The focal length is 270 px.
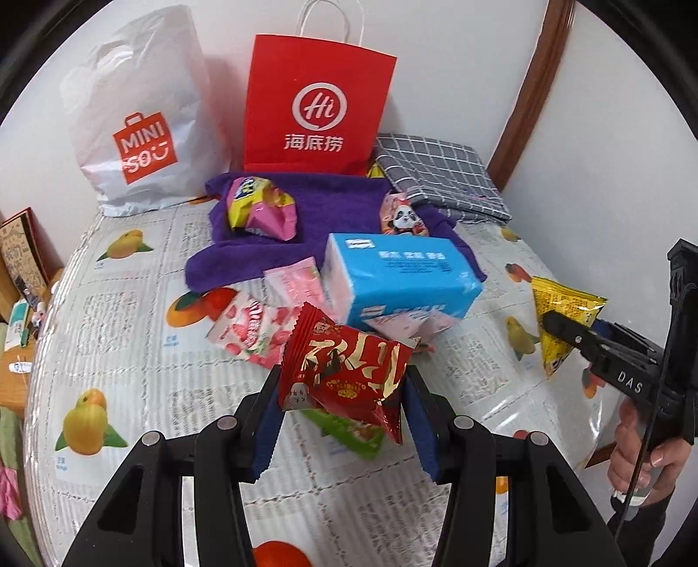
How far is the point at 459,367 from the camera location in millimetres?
256

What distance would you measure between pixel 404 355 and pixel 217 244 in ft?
0.718

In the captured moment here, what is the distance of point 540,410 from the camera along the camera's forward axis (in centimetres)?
23.3

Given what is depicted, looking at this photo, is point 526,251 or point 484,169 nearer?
point 526,251

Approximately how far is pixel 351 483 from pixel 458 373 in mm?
152

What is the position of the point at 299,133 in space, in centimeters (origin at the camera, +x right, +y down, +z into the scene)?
(-7.1, -27.2, 36.3)

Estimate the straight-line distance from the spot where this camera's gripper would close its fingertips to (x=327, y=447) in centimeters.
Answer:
8.8

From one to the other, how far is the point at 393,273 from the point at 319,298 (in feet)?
0.249

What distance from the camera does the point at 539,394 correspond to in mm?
248

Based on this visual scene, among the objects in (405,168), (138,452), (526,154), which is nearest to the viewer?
(138,452)

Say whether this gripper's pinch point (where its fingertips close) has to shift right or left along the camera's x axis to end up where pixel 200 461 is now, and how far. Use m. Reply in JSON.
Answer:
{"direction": "left", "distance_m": 0.039}

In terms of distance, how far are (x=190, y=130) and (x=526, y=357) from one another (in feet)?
1.779

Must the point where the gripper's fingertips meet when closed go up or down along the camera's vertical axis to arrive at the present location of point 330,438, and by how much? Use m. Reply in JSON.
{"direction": "down", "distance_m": 0.068}

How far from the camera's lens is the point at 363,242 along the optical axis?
10.31 inches

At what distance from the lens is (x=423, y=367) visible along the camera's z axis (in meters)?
0.249

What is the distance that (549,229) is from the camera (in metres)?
0.560

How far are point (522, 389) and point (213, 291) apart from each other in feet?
1.181

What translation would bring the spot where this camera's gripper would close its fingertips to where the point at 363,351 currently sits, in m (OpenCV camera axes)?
(0.008, -0.015, -0.021)

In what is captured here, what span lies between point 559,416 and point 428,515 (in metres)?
0.220

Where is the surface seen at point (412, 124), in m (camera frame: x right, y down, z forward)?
(0.157, -0.415, 0.507)

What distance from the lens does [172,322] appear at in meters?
0.221

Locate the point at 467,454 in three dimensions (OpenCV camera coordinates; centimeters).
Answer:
(3.5, 4.4, 6.3)

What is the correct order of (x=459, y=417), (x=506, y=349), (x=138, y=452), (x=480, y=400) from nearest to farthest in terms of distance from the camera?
(x=138, y=452) → (x=459, y=417) → (x=480, y=400) → (x=506, y=349)

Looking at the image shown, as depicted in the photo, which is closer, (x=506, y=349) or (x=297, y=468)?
(x=297, y=468)

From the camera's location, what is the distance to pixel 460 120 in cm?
52.0

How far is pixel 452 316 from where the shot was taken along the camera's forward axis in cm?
28.9

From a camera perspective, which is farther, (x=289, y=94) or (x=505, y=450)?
(x=289, y=94)
